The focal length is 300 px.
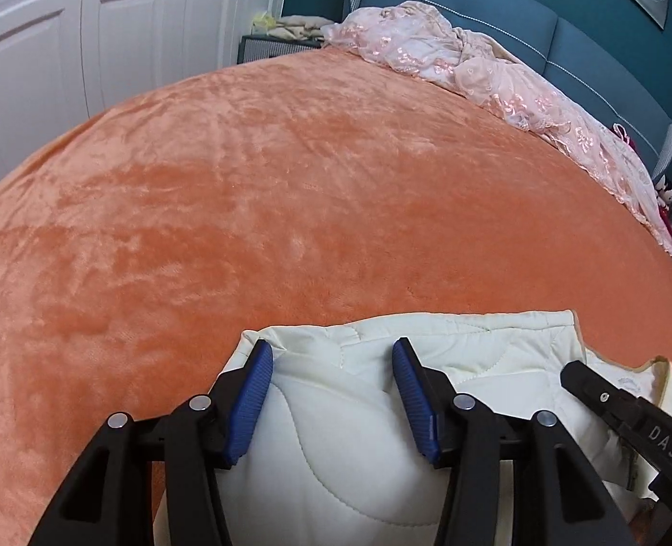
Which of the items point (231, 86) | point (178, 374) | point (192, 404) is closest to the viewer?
point (192, 404)

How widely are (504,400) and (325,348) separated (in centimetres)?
9.3

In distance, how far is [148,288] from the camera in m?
0.119

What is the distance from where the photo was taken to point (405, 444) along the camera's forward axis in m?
0.092

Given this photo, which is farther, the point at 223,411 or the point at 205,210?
the point at 205,210

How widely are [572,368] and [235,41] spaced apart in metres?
1.600

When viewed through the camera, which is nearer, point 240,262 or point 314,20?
point 240,262

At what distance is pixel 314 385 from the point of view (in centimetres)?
10.9

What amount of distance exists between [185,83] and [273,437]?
437 millimetres

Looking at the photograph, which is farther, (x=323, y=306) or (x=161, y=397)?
(x=323, y=306)

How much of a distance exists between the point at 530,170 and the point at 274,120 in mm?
408

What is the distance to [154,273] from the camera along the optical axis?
0.408 ft

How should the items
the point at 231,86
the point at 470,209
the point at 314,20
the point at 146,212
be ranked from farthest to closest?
the point at 314,20, the point at 231,86, the point at 470,209, the point at 146,212

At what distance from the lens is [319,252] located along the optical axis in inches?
6.29

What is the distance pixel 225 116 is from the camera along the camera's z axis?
0.831 ft

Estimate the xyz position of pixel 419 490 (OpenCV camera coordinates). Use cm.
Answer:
(3.0, 7.6, 8.0)

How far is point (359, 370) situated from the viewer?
0.387 ft

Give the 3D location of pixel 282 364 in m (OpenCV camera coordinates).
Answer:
(-0.022, 0.037, 0.114)

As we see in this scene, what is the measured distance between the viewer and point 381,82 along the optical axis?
52.3cm

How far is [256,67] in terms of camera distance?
42.5 cm

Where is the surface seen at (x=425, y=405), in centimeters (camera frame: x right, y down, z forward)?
(2.7, 4.0, 8.0)

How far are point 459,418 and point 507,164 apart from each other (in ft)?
1.379

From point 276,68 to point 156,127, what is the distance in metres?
0.327
